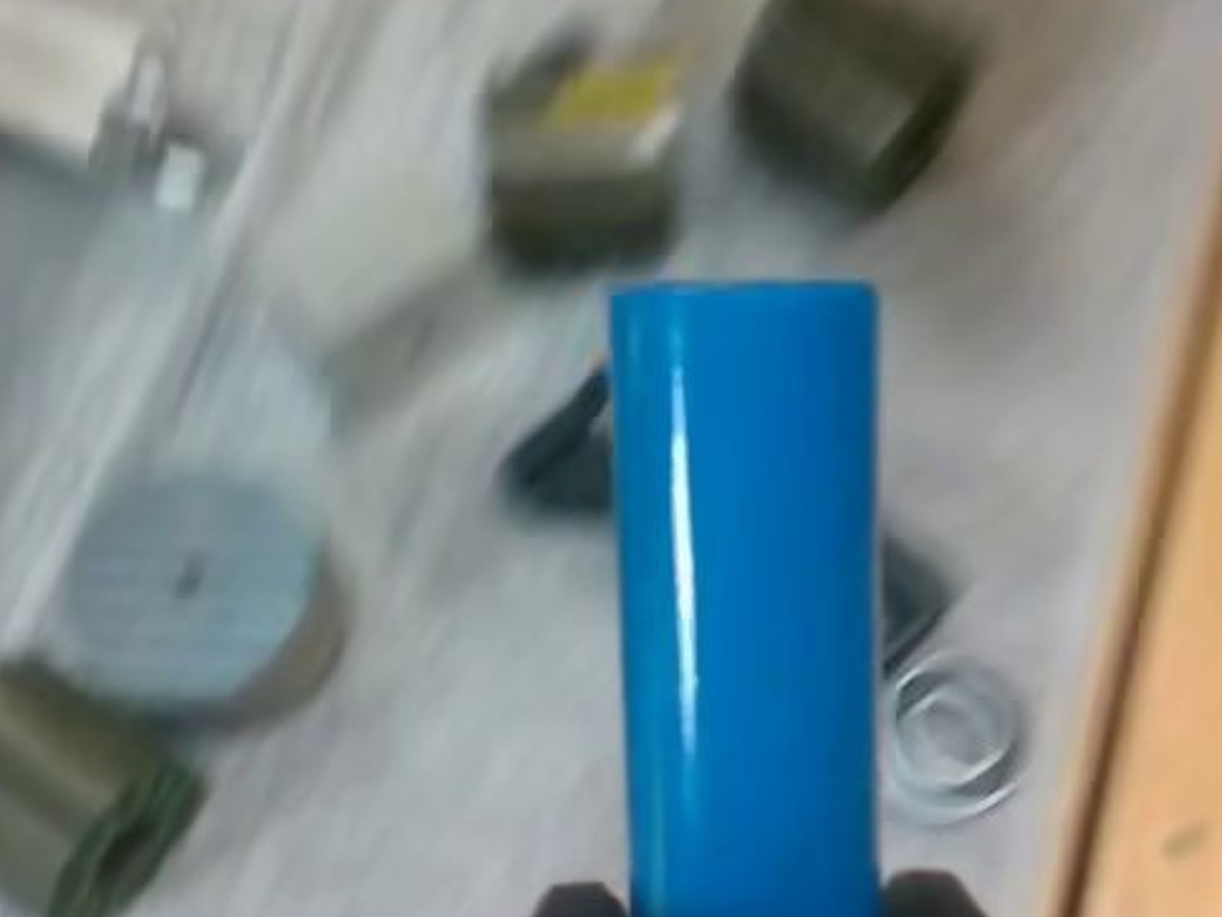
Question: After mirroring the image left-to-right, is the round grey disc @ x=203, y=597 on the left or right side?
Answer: right

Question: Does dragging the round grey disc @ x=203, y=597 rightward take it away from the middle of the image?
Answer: no

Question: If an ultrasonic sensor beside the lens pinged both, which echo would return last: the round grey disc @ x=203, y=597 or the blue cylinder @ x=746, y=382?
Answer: the round grey disc

